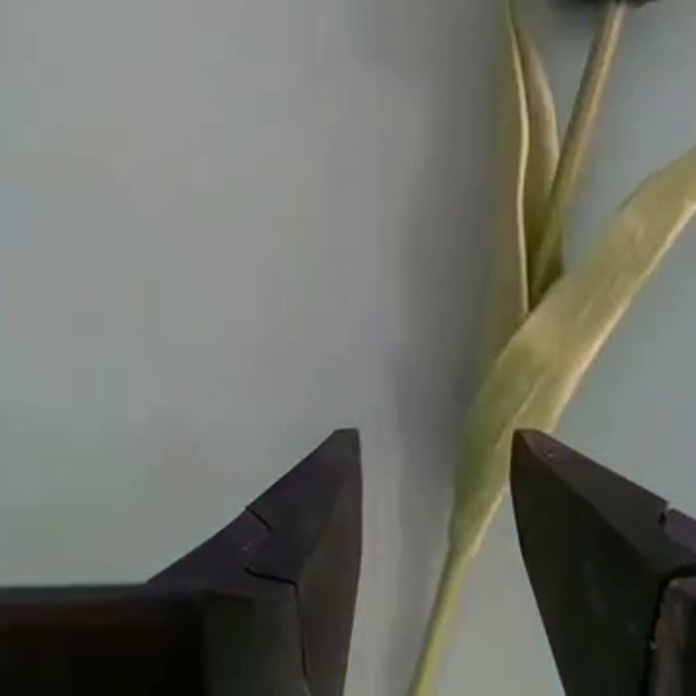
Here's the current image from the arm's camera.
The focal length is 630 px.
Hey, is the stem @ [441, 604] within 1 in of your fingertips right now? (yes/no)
No.
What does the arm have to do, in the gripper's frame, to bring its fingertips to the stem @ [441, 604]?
Right 0.1 in; down 2.1 in; forward 0.8 in.
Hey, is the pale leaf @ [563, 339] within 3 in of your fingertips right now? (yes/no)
Yes.
